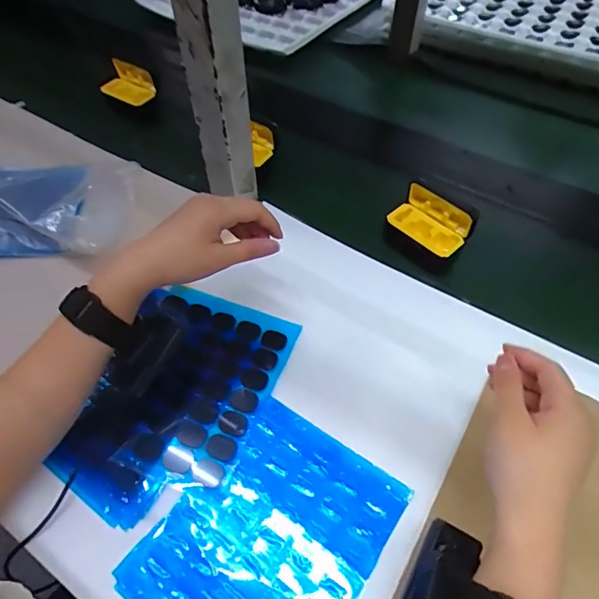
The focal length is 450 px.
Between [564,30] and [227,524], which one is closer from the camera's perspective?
[227,524]

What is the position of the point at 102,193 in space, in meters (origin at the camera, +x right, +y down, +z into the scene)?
(-0.255, -0.136, 0.584)

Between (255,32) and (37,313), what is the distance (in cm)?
62.9

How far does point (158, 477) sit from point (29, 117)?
63.1 cm

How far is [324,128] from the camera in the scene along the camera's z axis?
617 mm

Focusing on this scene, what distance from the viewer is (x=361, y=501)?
0.364 m

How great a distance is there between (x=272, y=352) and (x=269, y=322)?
0.032 meters

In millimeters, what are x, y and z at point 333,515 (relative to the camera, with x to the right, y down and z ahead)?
(27, 171, 359)

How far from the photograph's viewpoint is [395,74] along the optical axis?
77.3 centimetres

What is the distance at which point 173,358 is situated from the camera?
429mm

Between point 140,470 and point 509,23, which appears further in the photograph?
point 509,23

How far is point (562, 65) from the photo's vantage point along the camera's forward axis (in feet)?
2.278

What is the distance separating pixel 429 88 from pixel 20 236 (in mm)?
682

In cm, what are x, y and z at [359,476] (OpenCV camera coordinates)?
(5.0, 14.8, 37.6)

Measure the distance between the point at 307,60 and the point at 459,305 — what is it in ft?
1.806

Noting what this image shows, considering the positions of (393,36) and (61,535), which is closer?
(61,535)

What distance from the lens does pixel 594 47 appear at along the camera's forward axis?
26.73 inches

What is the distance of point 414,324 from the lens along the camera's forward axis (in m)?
0.455

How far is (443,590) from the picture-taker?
266 millimetres

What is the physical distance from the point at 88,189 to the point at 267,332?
0.291 metres

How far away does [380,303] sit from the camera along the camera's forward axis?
471mm

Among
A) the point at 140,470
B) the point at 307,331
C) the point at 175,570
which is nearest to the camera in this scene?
the point at 175,570

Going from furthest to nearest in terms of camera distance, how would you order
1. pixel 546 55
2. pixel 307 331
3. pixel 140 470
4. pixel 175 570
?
pixel 546 55 → pixel 307 331 → pixel 140 470 → pixel 175 570
